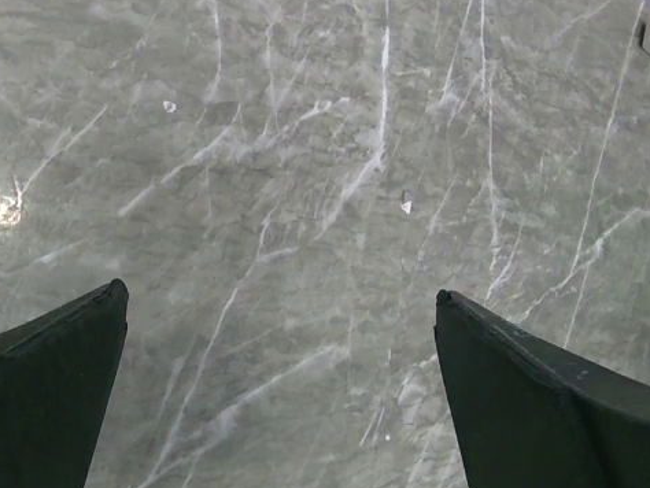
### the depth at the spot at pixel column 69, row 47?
around 0.266 m

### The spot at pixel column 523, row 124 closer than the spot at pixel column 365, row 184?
no

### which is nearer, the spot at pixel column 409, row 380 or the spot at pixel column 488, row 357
the spot at pixel column 488, row 357

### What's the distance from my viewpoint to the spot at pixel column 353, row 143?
around 0.359 m

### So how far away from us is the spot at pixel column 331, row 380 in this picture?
around 0.346 m

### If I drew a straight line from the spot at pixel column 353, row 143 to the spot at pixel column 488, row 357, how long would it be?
around 0.267 m

